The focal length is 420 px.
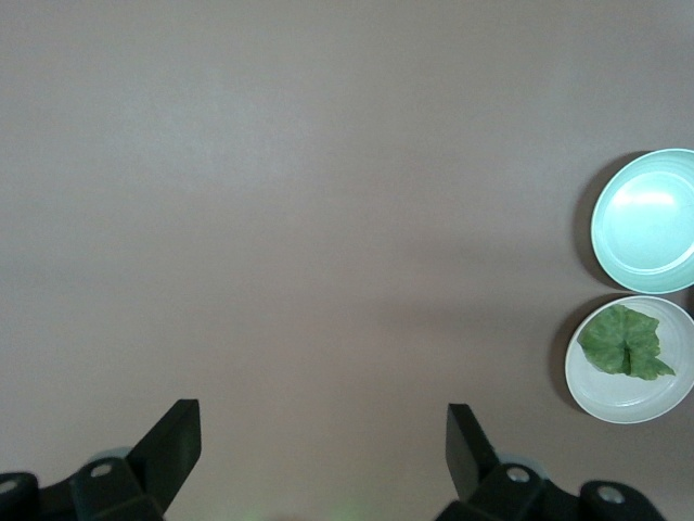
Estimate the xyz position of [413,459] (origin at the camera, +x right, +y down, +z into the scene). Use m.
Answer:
(0.100, 0.307, 0.662)

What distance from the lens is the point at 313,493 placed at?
2.208 ft

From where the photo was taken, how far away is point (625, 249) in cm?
59.3

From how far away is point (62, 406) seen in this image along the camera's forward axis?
648 millimetres

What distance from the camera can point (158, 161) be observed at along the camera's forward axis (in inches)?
22.79

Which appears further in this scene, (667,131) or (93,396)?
(93,396)

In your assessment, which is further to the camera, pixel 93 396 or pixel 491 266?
pixel 93 396

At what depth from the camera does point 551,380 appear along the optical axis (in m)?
0.637

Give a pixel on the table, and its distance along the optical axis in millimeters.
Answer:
(322, 434), 654 millimeters

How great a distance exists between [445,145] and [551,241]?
0.205 m

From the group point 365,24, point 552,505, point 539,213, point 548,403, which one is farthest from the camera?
point 548,403

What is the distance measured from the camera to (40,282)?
0.611 meters

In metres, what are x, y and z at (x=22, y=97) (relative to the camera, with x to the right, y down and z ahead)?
(-0.443, -0.227, 0.564)

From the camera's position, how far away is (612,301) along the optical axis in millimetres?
617

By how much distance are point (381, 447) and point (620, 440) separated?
377mm

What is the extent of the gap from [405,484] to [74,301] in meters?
0.581

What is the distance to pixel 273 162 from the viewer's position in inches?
22.78

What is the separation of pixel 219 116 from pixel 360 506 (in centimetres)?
63.3
